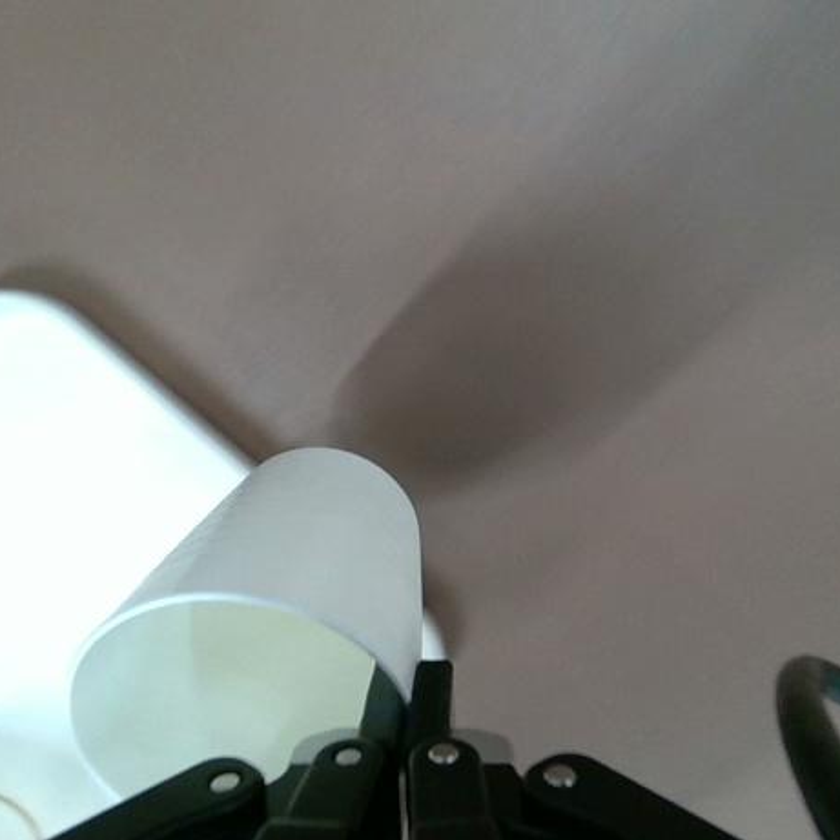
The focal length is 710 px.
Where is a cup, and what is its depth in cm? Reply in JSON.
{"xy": [246, 647], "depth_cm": 18.7}
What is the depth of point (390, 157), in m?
0.212
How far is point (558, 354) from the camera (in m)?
0.230
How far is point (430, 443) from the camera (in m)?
0.246
